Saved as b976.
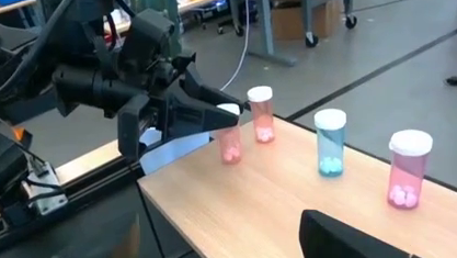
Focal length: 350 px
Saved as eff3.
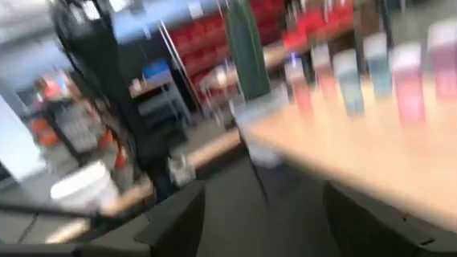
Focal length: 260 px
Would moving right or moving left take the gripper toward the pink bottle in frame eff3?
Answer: Right
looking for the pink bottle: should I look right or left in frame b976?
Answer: Right
